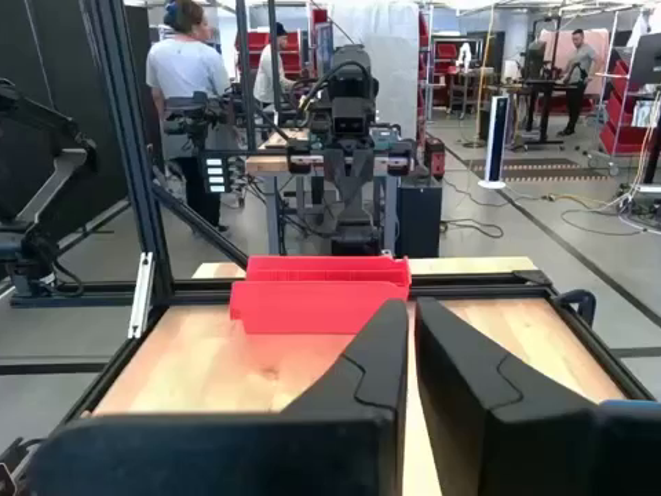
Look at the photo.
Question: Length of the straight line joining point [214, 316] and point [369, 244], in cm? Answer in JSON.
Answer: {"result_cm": 31.1}

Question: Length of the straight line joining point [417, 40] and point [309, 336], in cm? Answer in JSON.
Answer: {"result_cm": 329.4}

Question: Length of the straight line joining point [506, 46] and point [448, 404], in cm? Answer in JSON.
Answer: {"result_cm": 572.8}

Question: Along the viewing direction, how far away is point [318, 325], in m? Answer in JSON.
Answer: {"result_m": 0.729}

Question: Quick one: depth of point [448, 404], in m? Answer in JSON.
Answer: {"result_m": 0.077}

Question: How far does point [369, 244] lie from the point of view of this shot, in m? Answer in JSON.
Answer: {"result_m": 0.793}

